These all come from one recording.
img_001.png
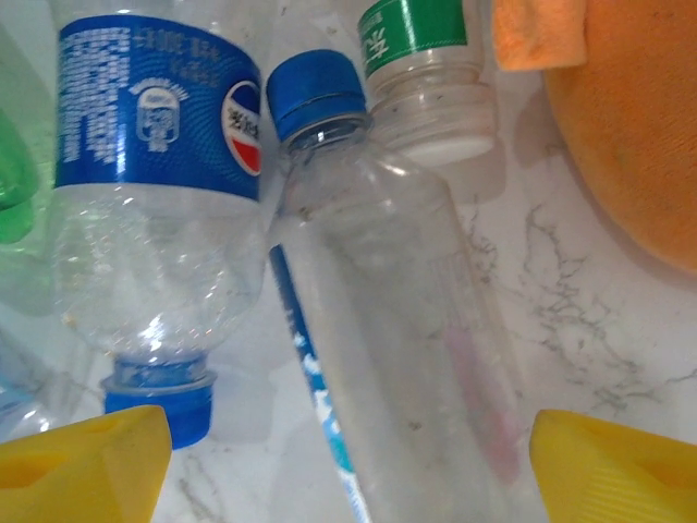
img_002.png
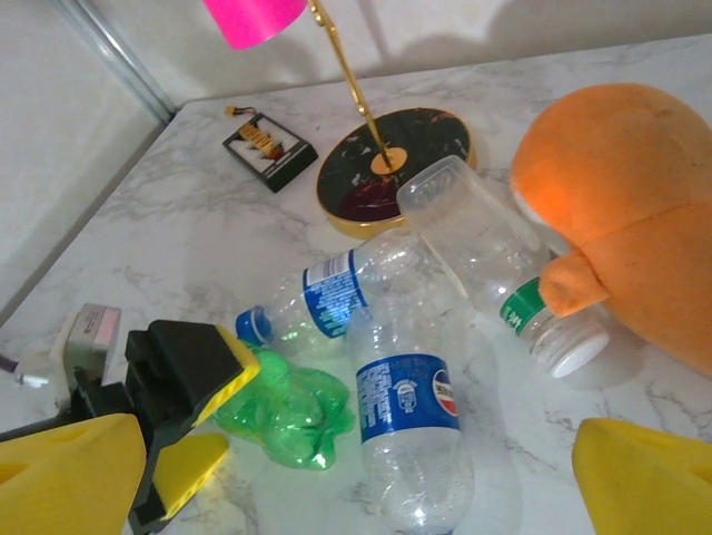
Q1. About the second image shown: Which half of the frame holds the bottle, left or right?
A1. right

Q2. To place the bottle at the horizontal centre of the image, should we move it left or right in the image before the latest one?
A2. right

